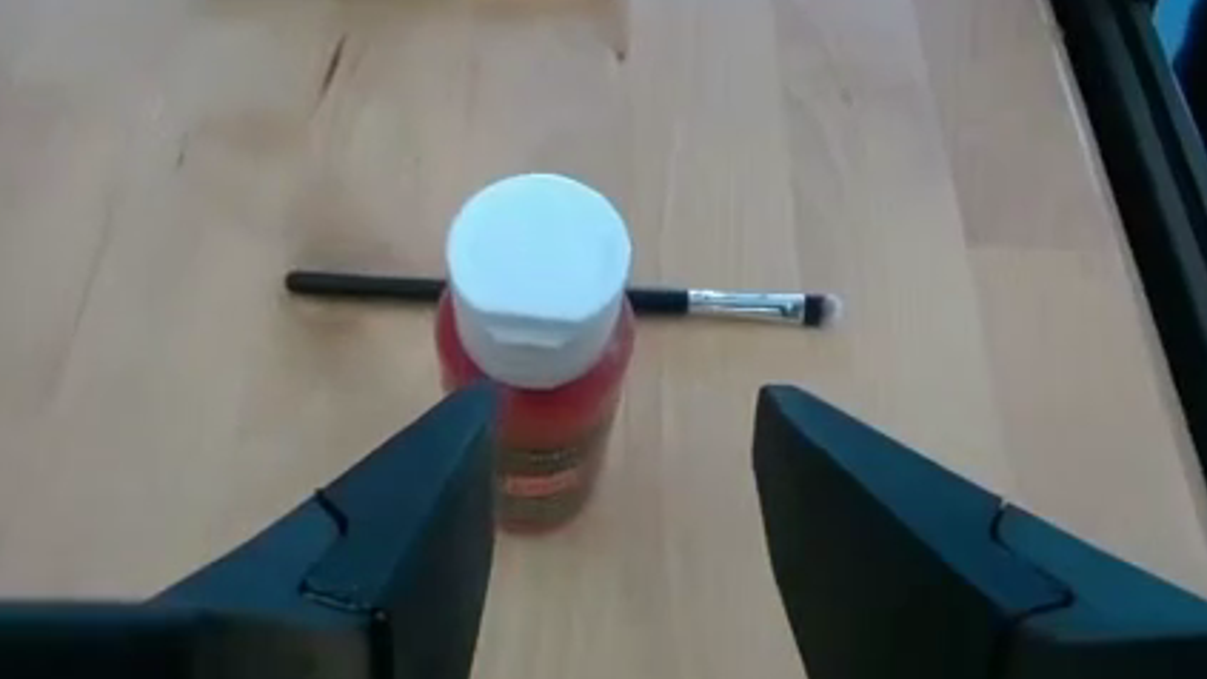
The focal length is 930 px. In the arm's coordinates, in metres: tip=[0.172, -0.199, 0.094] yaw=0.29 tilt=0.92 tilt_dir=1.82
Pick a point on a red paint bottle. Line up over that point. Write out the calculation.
Red paint bottle: at (532, 358)
Where the gripper would land: (557, 618)
Gap right in the picture: about -0.010 m
Gap up in the picture: about 0.019 m
Picture right, in the arm's axes = (cos(yaw), sin(yaw)) = (cos(0.29), sin(0.29)) = (0.958, 0.286)
Picture up, in the arm's axes = (-sin(yaw), cos(yaw)) = (-0.286, 0.958)
Move = gap right * picture right + gap up * picture up = -0.010 * (0.958, 0.286) + 0.019 * (-0.286, 0.958) = (-0.015, 0.015) m
New position = tip + move = (0.172, -0.199) + (-0.015, 0.015) = (0.157, -0.184) m
Distance to move = sqrt((-0.015)^2 + 0.015^2) = 0.021 m
Lined up already (within 0.02 m)? 0.021 >= 0.02, so no
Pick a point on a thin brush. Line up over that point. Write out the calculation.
Thin brush: at (740, 306)
Where the gripper would land: (557, 618)
Gap right in the picture: about 0.047 m
Gap up in the picture: about 0.078 m
Picture right, in the arm's axes = (cos(yaw), sin(yaw)) = (cos(0.29), sin(0.29)) = (0.958, 0.286)
Picture up, in the arm's axes = (-sin(yaw), cos(yaw)) = (-0.286, 0.958)
Move = gap right * picture right + gap up * picture up = 0.047 * (0.958, 0.286) + 0.078 * (-0.286, 0.958) = (0.023, 0.088) m
New position = tip + move = (0.172, -0.199) + (0.023, 0.088) = (0.195, -0.111) m
Distance to move = sqrt(0.023^2 + 0.088^2) = 0.091 m
Lined up already (within 0.02 m)? 0.091 >= 0.02, so no
